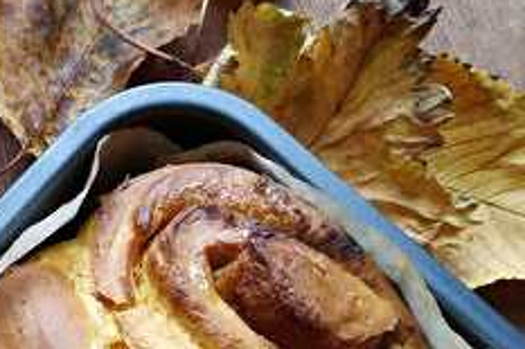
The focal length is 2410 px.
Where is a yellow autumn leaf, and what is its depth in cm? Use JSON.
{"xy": [354, 95], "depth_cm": 70.4}
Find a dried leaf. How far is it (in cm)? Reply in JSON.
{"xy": [91, 7], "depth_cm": 73.3}
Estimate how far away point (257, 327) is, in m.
0.638
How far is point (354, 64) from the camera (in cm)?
69.7
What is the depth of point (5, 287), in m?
0.653
